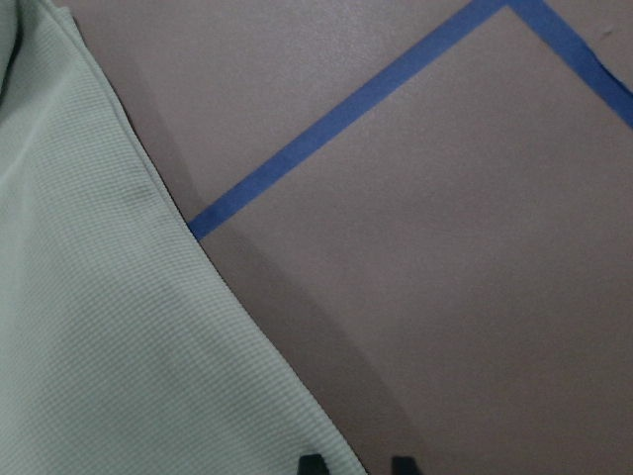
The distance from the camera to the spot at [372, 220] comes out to 175 mm.
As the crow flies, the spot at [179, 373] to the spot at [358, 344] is 66 mm.
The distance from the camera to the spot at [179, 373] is 166 mm.
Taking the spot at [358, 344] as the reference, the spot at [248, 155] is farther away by 26 mm.
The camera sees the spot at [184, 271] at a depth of 177 mm.
